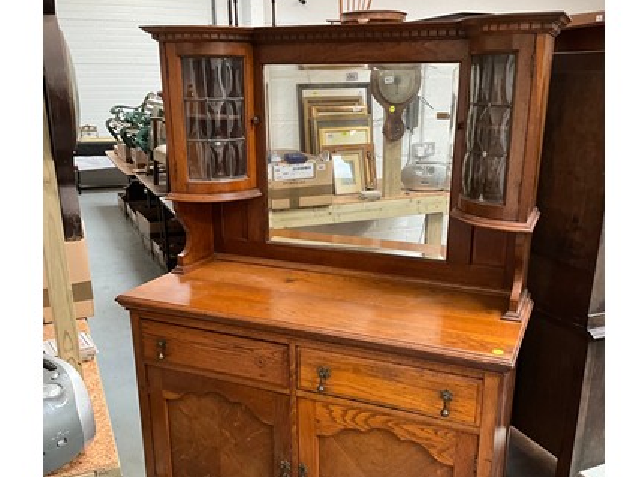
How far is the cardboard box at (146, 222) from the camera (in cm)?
526.6
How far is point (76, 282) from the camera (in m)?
1.558
